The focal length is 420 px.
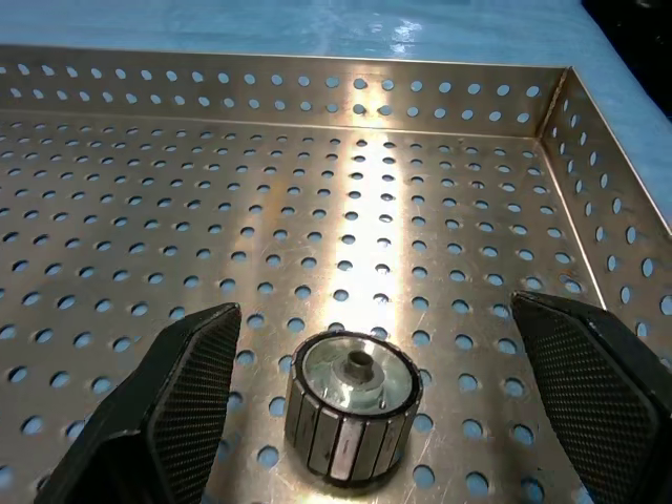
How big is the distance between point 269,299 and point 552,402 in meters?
0.107

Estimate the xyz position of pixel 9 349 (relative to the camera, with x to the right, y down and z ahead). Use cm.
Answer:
(-12.0, 3.5, 15.0)

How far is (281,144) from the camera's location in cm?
23.3

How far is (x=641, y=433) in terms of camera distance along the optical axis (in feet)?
0.199

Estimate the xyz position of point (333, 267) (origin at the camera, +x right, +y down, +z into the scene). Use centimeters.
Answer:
(-0.1, 0.5, 17.5)

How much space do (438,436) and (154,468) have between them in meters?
0.094

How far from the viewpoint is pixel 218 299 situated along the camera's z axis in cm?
16.4

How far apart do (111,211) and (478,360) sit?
6.99 inches

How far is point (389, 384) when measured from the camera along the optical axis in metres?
0.108

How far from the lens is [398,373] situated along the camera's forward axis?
4.39 inches

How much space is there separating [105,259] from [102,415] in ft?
0.443

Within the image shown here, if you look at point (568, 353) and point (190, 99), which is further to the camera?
point (190, 99)

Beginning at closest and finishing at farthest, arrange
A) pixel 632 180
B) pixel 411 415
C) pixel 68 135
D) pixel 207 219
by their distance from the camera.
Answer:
pixel 411 415
pixel 632 180
pixel 207 219
pixel 68 135

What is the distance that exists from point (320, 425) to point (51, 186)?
0.640ft

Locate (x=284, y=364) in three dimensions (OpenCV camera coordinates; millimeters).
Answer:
(-19, 39, 146)

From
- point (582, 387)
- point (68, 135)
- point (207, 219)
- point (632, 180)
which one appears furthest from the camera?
point (68, 135)

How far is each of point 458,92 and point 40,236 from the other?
21.9 centimetres

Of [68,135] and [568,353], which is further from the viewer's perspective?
[68,135]

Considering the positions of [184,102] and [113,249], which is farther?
[184,102]

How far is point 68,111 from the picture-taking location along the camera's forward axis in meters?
0.248

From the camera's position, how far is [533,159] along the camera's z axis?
22.6 cm

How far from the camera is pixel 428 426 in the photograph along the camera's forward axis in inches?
5.17

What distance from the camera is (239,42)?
33.6 centimetres
